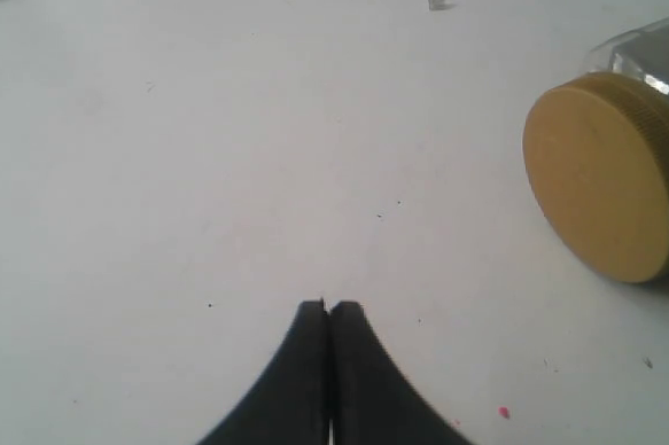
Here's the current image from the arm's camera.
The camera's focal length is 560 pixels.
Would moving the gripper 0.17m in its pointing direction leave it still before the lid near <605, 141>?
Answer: No
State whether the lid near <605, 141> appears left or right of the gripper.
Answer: Right
